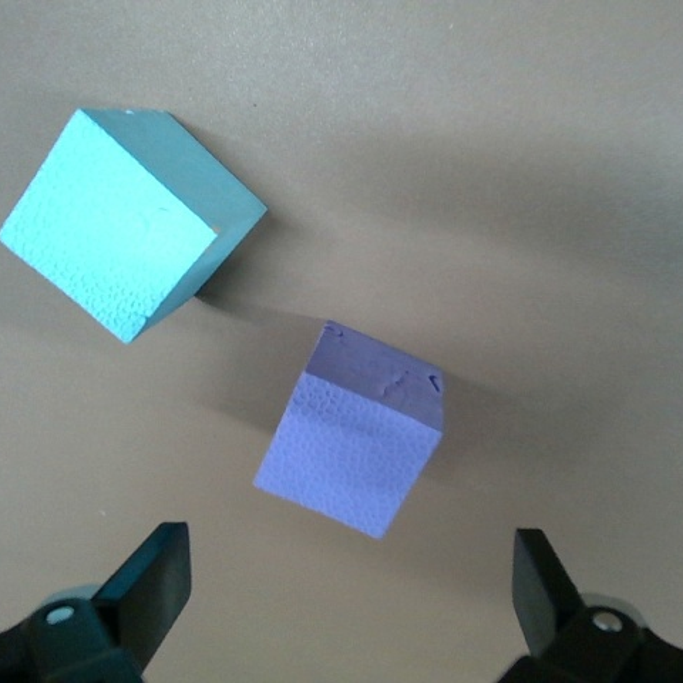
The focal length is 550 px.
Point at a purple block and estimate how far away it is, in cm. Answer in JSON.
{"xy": [359, 433], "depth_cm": 21.5}
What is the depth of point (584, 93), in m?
0.22
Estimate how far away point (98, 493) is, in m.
0.31
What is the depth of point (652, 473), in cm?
28.1
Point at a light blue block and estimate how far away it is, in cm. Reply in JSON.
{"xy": [131, 214], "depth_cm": 18.7}
